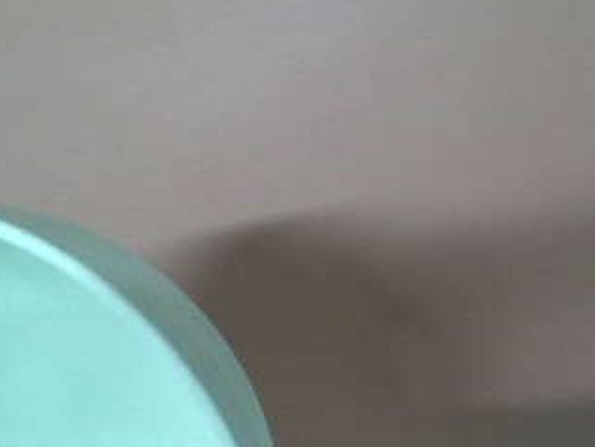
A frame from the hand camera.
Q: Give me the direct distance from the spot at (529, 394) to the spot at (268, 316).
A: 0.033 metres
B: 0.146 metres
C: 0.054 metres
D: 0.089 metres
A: D
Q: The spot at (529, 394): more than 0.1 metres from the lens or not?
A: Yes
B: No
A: A
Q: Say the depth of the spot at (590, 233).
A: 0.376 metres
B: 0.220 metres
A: B
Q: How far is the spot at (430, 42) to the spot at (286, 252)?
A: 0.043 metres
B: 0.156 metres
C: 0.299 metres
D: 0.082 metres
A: D
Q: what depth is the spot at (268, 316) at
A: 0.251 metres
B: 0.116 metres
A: A
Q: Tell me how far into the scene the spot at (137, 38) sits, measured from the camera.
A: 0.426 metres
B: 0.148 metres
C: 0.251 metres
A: C
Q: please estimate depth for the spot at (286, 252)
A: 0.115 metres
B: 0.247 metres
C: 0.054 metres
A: B
